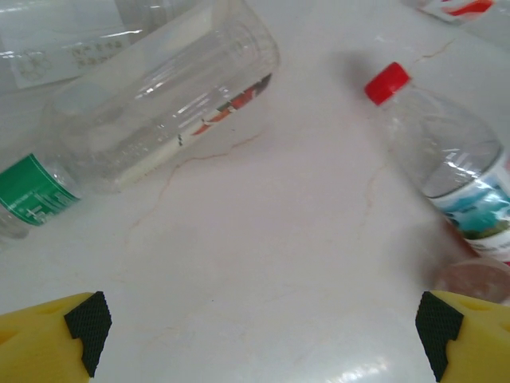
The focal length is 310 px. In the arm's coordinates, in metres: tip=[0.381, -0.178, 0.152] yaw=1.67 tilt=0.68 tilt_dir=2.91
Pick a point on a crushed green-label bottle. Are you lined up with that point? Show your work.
Crushed green-label bottle: pixel (175, 96)
Where the gripper would land if lowered vertically: (212, 275)
Error right in the picture ≈ -0.028 m
Error up in the picture ≈ 0.102 m
Picture right, in the arm's axes = (cos(yaw), sin(yaw)) = (cos(1.67), sin(1.67)) = (-0.099, 0.995)
Picture up, in the arm's axes = (-sin(yaw), cos(yaw)) = (-0.995, -0.099)
Move = error right × picture right + error up × picture up = -0.028 × (-0.099, 0.995) + 0.102 × (-0.995, -0.099) = (-0.099, -0.038) m
New position = tip + move = (0.381, -0.178) + (-0.099, -0.038) = (0.282, -0.216) m
Length of the move = √((-0.099)² + (-0.038)²) = 0.106 m
Lined up (within 0.02 m)? 0.106 ≥ 0.02, so no
